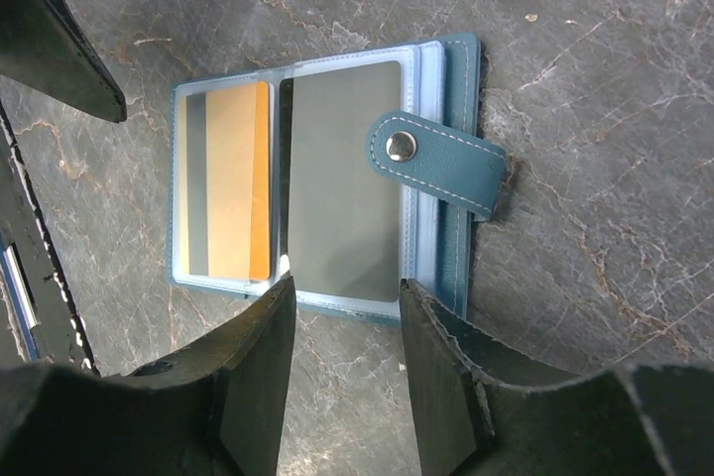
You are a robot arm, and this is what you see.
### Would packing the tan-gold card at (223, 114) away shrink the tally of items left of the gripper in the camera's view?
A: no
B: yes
B

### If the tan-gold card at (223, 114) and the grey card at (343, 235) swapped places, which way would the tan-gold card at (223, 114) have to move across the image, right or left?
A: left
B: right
B

